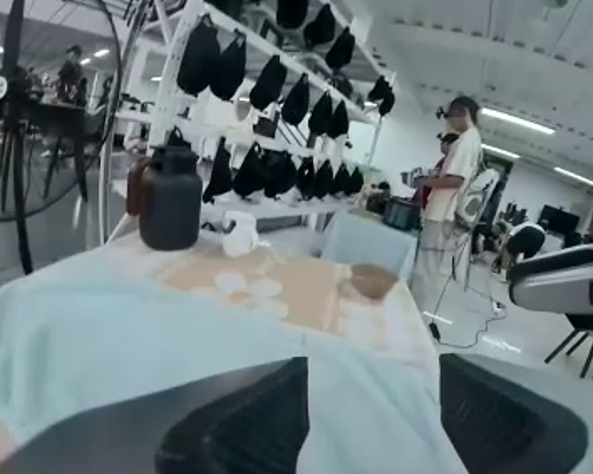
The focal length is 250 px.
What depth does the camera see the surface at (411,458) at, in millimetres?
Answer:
Somewhere near 199 millimetres.
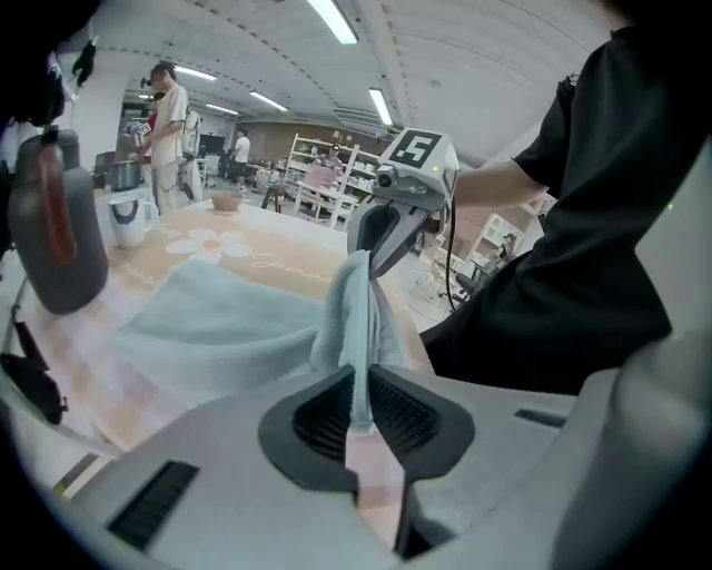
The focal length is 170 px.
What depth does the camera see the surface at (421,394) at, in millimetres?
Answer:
Somewhere near 65 millimetres.
